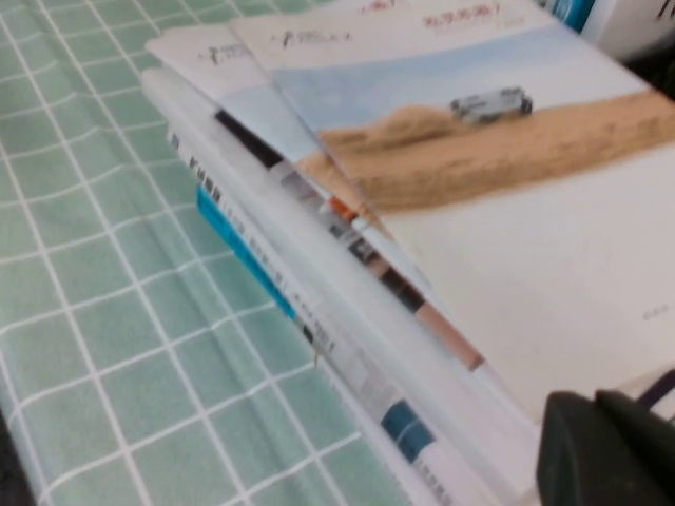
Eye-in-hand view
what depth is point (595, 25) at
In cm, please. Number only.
43
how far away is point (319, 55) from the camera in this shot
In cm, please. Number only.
38
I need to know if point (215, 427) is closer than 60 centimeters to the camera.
yes
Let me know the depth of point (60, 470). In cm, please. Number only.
31
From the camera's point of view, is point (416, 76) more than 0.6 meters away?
no
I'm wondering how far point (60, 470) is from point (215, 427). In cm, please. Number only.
8
